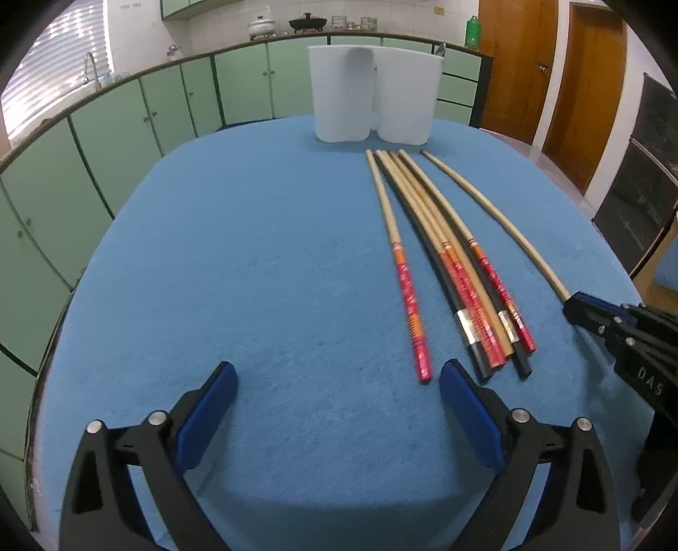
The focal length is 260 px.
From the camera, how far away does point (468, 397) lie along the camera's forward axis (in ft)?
0.272

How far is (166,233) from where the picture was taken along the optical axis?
18.1cm

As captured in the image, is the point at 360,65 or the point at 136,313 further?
the point at 360,65

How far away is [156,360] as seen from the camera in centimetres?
11.6

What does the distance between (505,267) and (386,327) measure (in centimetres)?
10.4

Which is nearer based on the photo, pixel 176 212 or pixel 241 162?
pixel 176 212

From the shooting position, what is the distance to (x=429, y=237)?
0.165m

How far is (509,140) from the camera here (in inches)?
75.04

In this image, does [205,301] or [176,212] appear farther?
[176,212]

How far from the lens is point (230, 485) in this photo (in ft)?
0.270

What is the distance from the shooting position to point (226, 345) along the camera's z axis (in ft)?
0.409

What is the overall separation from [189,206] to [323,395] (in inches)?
7.95

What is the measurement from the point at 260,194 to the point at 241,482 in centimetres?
20.6

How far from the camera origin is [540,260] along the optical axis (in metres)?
0.156

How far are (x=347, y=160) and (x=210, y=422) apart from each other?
0.249 m

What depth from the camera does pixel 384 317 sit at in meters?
0.135

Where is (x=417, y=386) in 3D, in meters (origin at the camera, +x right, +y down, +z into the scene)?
(0.036, 0.046, 0.112)

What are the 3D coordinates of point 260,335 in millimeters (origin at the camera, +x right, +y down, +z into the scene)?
(-41, 24, 129)

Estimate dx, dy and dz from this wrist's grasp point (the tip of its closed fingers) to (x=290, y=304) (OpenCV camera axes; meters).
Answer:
(-0.026, -0.026, 0.009)

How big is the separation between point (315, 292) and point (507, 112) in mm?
2998

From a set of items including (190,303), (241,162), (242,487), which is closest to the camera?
(242,487)

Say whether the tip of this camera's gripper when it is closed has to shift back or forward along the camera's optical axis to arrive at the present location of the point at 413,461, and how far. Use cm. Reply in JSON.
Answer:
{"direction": "back", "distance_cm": 4.0}

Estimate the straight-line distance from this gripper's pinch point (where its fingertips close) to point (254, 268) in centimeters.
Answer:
7.4

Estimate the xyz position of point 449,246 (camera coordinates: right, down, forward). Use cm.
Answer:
(7.2, -2.8, 16.0)

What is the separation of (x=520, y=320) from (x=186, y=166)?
369 millimetres

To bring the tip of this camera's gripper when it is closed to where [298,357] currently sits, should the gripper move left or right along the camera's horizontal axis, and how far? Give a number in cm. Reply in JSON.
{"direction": "left", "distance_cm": 2.0}

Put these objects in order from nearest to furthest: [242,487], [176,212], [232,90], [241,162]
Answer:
[242,487], [176,212], [241,162], [232,90]
